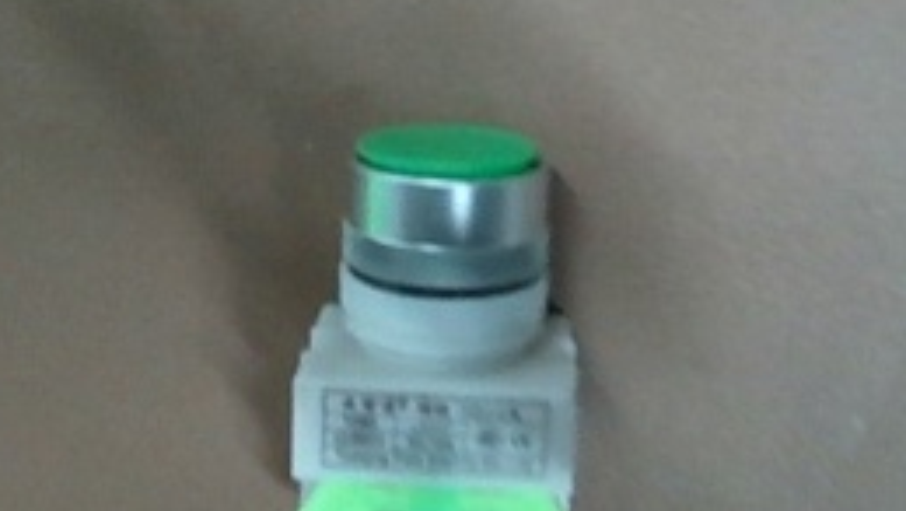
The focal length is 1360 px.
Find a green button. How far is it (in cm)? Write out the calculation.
Location: (432, 148)
Endpoints: (358, 152), (536, 152)
Span in pixels = 536 - 358 = 178 px
Real span ≈ 2.4 cm
Distance = focal length · real span / span in pixels = 1360 · 2.4 / 178 = 18.3 cm
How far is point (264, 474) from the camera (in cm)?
20.3
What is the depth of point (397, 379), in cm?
16.6
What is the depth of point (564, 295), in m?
0.20
